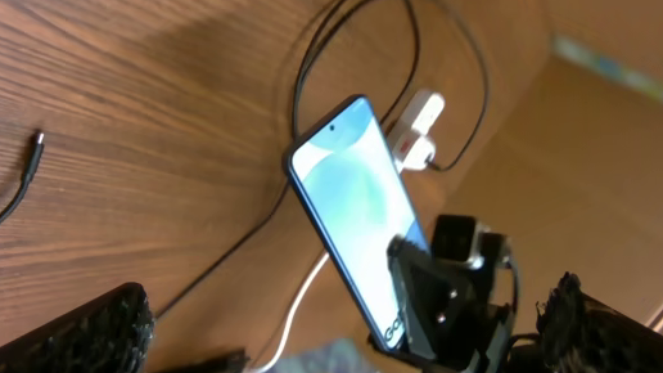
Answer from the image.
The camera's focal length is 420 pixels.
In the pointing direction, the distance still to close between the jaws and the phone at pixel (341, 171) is 148 millimetres.
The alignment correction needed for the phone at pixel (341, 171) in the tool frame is 8 millimetres to the left and 43 millimetres down.
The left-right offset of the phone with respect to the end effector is 8 millimetres to the left.
